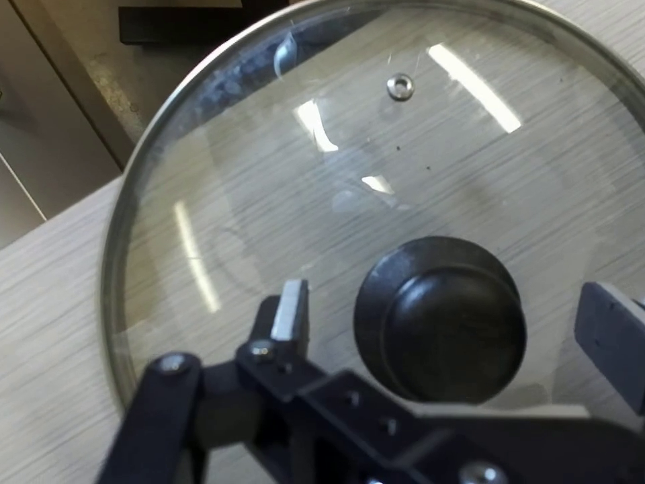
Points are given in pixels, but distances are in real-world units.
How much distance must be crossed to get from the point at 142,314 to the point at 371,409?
0.143 m

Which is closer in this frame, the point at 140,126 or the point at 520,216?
the point at 520,216

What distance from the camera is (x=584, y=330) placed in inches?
5.98

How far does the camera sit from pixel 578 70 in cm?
19.5

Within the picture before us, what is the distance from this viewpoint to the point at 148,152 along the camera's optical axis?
20.1cm

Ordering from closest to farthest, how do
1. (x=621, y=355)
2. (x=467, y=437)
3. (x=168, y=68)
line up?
(x=467, y=437), (x=621, y=355), (x=168, y=68)

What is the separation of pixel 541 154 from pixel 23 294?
0.718ft

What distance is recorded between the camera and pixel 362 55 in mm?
197

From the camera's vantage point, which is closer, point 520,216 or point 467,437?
point 467,437

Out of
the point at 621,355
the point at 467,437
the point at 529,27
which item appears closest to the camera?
the point at 467,437

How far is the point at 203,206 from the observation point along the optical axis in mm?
202

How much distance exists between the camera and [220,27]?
3.452 feet

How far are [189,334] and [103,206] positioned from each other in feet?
0.204

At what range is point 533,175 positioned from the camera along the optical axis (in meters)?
0.200

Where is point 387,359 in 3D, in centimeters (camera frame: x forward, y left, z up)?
(15.2, -2.0, -3.7)

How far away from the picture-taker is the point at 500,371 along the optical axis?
0.147m

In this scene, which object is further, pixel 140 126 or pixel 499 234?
pixel 140 126

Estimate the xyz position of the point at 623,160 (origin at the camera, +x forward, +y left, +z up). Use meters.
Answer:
(0.199, -0.125, 0.034)

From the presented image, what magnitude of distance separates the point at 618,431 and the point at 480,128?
0.446 feet

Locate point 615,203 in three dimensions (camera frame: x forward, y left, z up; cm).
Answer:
(20.1, -12.3, 1.6)

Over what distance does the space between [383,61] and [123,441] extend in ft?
0.538

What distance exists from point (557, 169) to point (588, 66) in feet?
0.139

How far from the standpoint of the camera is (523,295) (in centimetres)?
20.4
